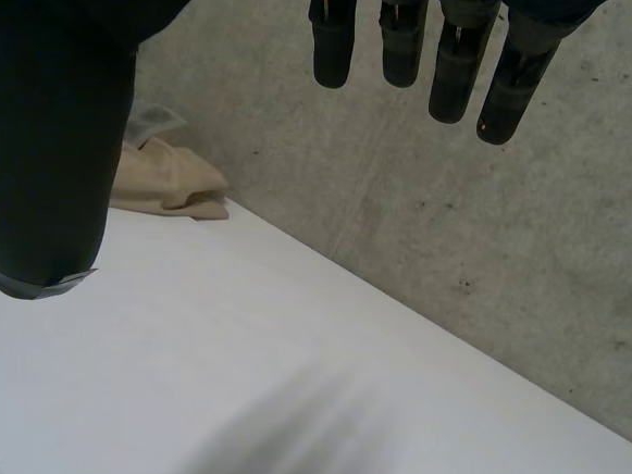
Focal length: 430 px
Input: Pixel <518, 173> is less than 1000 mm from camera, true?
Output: Yes.
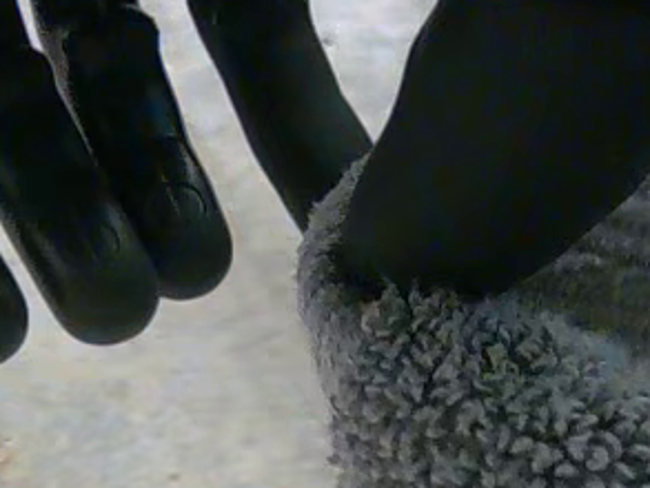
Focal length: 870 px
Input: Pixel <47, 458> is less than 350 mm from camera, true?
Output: No.
